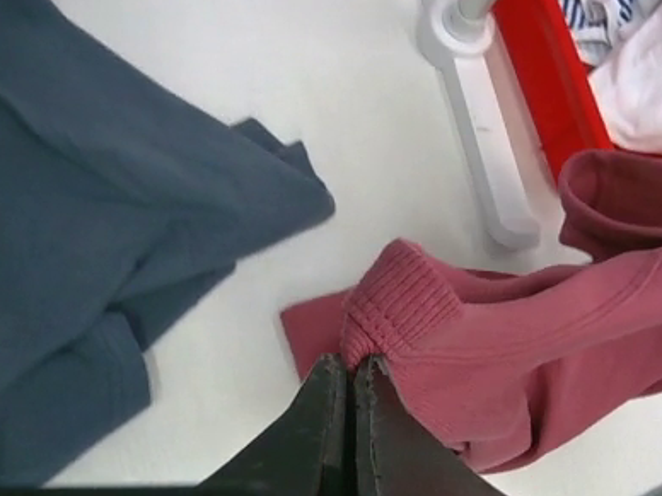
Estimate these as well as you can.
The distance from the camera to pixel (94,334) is 39.4 cm.
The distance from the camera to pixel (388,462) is 8.5 cm.
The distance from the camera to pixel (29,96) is 41.8 cm.
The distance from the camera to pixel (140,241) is 42.1 cm.
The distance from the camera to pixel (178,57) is 48.7 cm.
